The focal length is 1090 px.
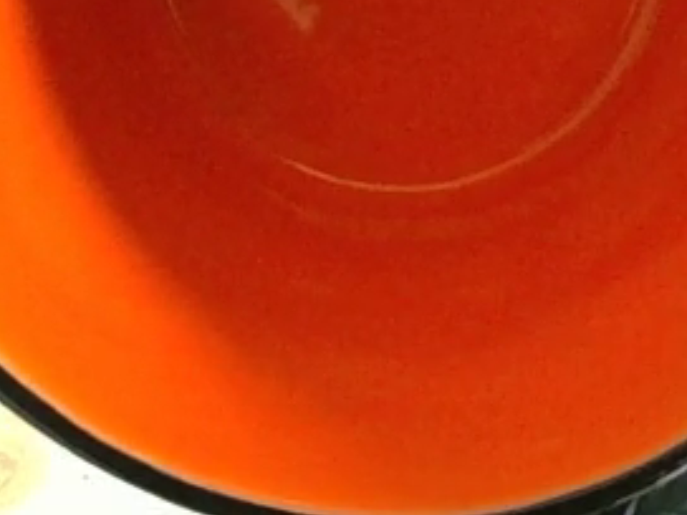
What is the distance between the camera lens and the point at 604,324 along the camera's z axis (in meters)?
0.110

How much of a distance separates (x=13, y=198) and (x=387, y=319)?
3.9 centimetres

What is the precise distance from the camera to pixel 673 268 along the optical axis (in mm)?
113

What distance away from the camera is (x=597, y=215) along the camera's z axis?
5.05 inches

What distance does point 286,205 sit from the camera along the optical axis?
5.18 inches

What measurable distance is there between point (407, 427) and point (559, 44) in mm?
67

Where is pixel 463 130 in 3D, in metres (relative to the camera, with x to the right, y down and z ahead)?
(0.016, -0.017, 0.147)

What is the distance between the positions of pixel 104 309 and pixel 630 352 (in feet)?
0.161

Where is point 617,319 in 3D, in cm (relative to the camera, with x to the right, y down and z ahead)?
(2.8, 0.6, 11.0)

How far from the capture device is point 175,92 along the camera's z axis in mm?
130

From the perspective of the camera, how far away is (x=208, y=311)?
0.344 ft

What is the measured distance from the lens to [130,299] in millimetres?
100

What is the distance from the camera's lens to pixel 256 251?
119 millimetres

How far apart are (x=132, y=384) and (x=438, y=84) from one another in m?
0.072

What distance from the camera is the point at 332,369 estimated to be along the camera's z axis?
0.104m

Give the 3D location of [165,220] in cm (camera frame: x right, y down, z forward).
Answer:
(-1.8, -0.4, 11.3)
